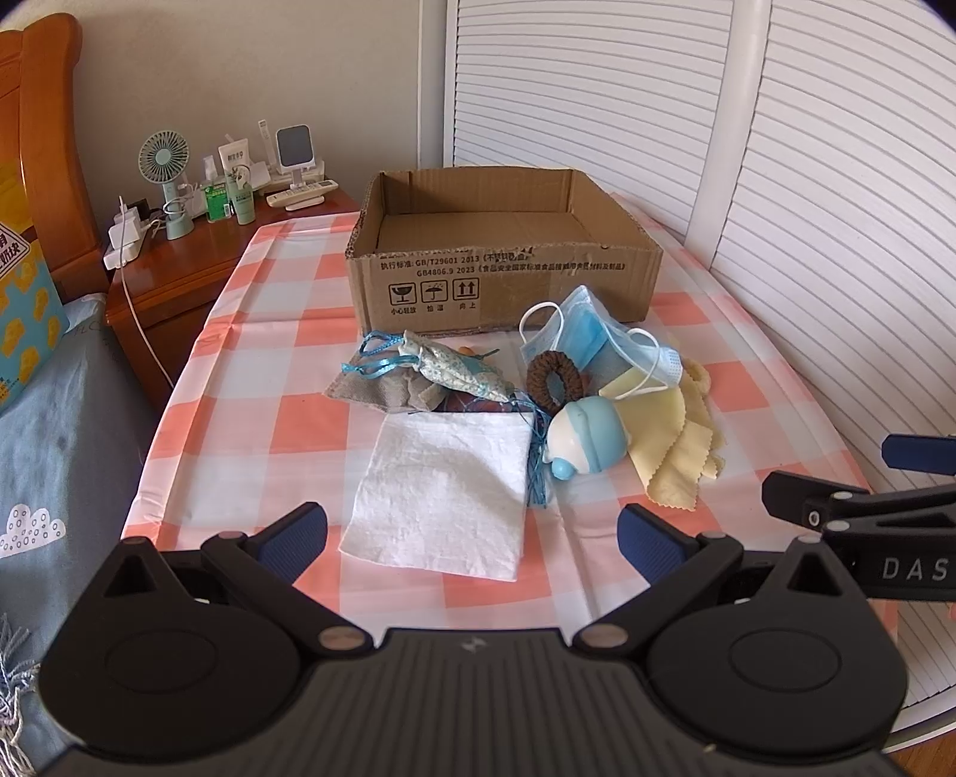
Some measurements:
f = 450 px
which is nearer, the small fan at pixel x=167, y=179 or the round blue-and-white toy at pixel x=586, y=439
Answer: the round blue-and-white toy
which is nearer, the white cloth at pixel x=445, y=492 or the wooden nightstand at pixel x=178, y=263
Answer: the white cloth
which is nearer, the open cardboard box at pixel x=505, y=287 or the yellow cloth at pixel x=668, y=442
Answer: the yellow cloth
